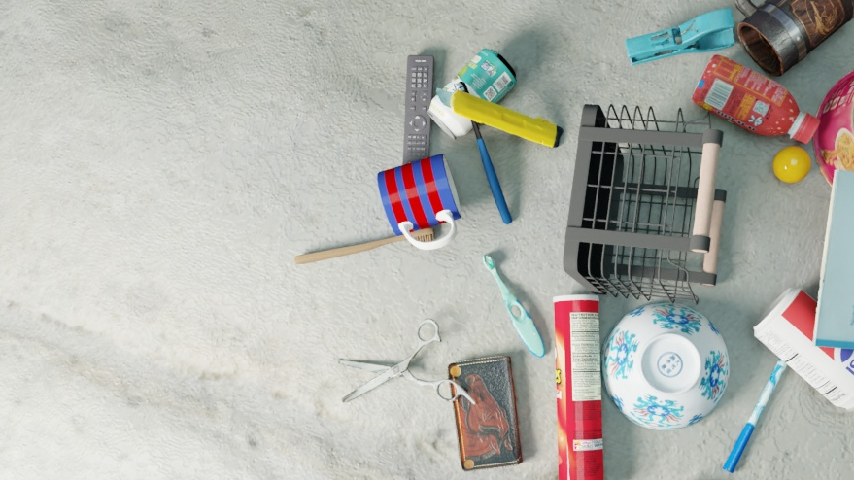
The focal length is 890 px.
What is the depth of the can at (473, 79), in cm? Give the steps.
Edges: (437, 125), (505, 58)
Actual size ≈ 10.8 cm
Size in the image = √((505 - 437)² + (125 - 58)²) = 95 px
Depth = focal length × actual size / size in the image = 890 × 10.8 / 95 = 101.2 cm
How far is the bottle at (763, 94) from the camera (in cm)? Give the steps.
Edges: (701, 75), (815, 132)
Actual size ≈ 14.1 cm
Size in the image = √((815 - 701)² + (132 - 75)²) = 127 px
Depth = focal length × actual size / size in the image = 890 × 14.1 / 127 = 98.8 cm
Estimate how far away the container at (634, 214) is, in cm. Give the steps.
Edges: (643, 109), (643, 299)
Actual size ≈ 19.3 cm
Size in the image = 299 - 109 = 190 px
Depth = focal length × actual size / size in the image = 890 × 19.3 / 190 = 90.4 cm
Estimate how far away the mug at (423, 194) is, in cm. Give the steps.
Edges: (383, 208), (454, 186)
Actual size ≈ 8.3 cm
Size in the image = √((454 - 383)² + (208 - 186)²) = 74 px
Depth = focal length × actual size / size in the image = 890 × 8.3 / 74 = 99.8 cm
